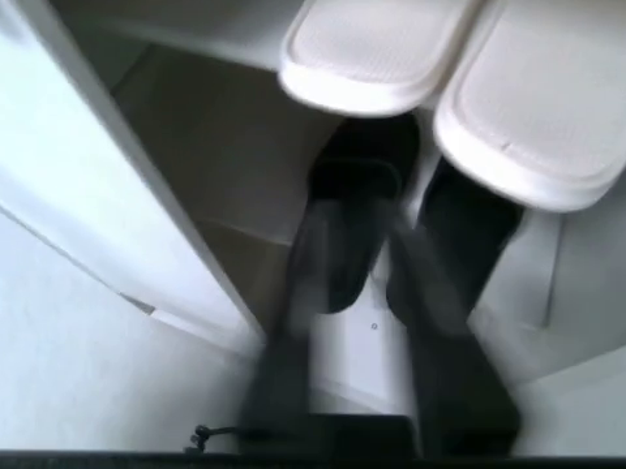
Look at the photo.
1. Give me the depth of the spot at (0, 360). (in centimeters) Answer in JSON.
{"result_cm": 78.9}
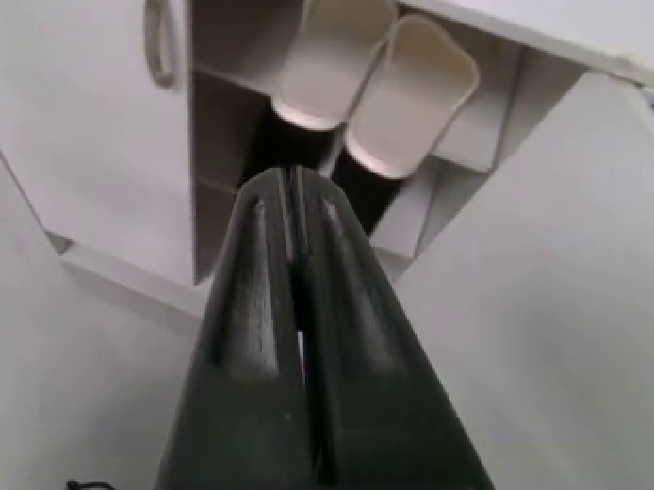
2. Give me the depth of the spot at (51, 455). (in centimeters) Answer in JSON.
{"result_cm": 95.8}
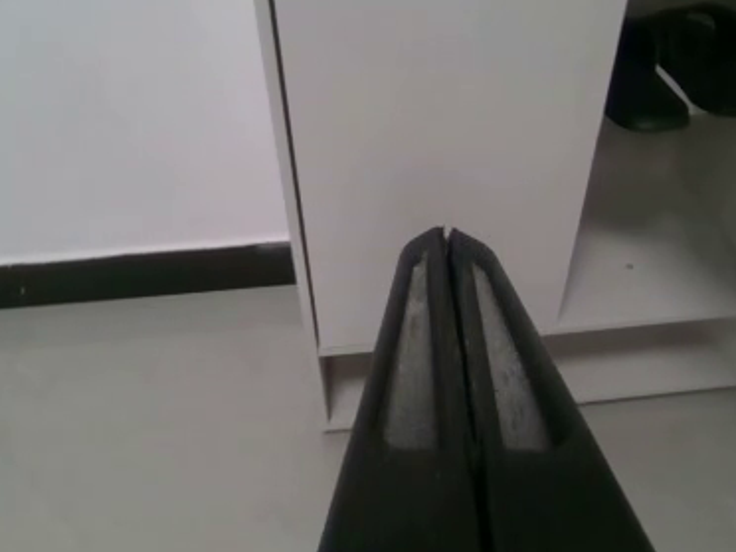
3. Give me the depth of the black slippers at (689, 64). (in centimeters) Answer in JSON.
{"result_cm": 62.4}
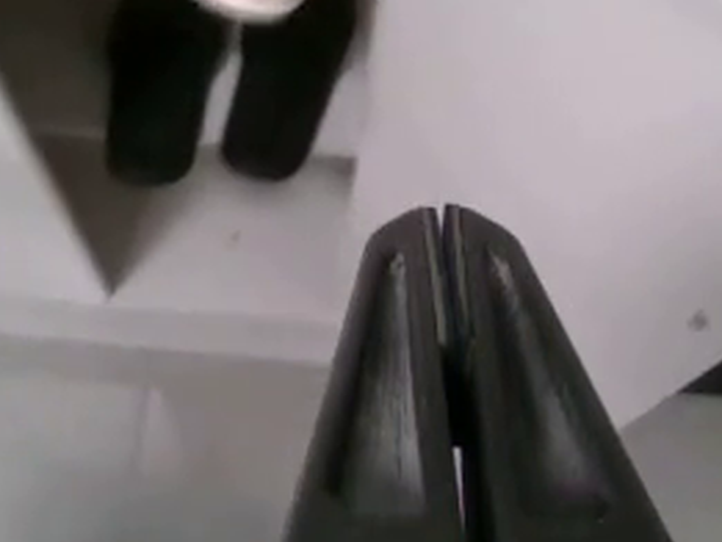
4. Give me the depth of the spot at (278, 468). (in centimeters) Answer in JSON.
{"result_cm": 103.9}
